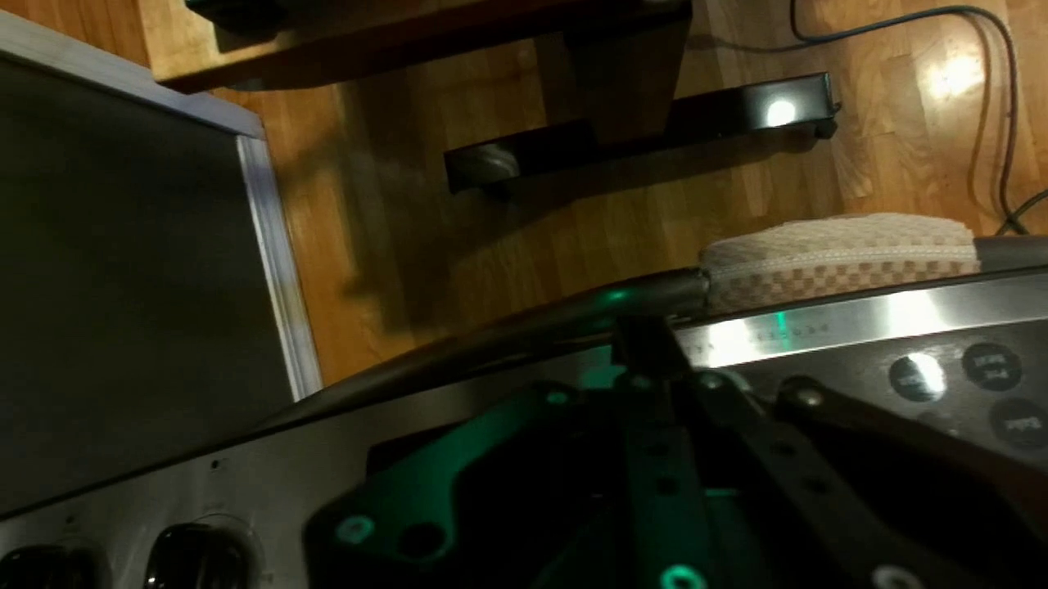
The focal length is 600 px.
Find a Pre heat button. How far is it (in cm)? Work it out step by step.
Pixel: (991, 362)
Edge pixels: (991, 343), (991, 389)
Span in the image = 389 − 343 = 46 px
Actual span ≈ 1.7 cm
Distance from the camera = focal length × actual span / span in the image = 600 × 1.7 / 46 = 22.2 cm
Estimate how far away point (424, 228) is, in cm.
114.2
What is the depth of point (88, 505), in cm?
28.6
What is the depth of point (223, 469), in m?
0.276
